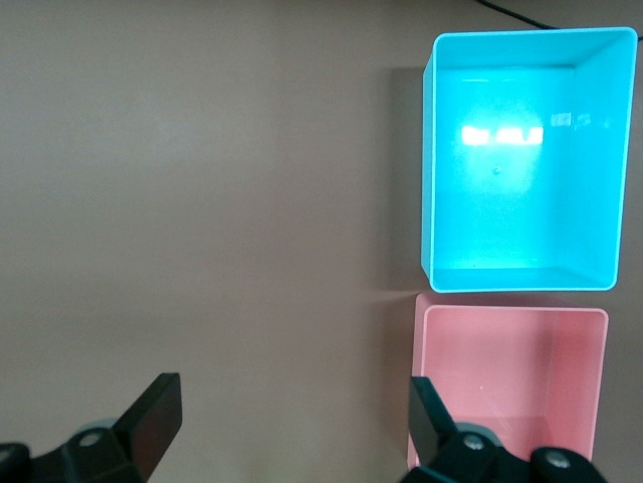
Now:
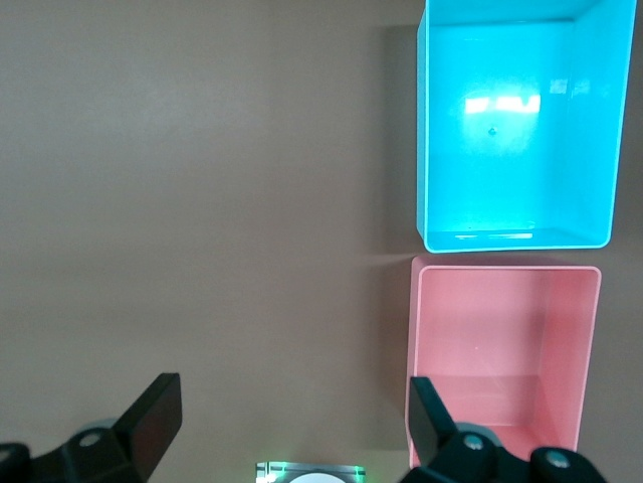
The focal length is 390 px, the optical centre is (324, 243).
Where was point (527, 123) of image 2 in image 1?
[531, 164]
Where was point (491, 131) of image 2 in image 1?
[495, 171]
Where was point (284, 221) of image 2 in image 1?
[288, 256]
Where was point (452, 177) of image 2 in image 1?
[457, 215]
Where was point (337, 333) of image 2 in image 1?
[339, 370]
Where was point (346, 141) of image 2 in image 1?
[351, 178]
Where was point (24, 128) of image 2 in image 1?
[32, 158]
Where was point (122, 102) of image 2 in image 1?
[130, 135]
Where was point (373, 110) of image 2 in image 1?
[379, 148]
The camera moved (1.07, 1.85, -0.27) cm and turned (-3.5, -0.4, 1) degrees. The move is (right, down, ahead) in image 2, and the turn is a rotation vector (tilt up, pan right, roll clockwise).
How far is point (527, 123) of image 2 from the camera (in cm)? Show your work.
Match in image 1: (531, 164)
Lens distortion: small
Without the rotation = (531, 164) rotated by (3.5, 0.4, -1) degrees = (536, 135)
Disparity in y = 135 - 123 = 12 px
Pixels from centre = 135 - 243 = -108 px
Depth = (focal length * move down - pixels from centre * move ahead) / disparity = (390 * 1.85 - (-108) * (-0.27)) / 12 = (721.5 - 29.16) / 12 = 692.34 / 12 = 57.7 cm
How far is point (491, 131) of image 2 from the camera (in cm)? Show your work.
Match in image 1: (495, 171)
Lens distortion: small
Without the rotation = (495, 171) rotated by (3.5, 0.4, -1) degrees = (499, 143)
Disparity in y = 143 - 131 = 12 px
Pixels from centre = 143 - 243 = -100 px
Depth = (focal length * move down - pixels from centre * move ahead) / disparity = (390 * 1.85 - (-100) * (-0.27)) / 12 = (721.5 - 27) / 12 = 694.5 / 12 = 57.9 cm
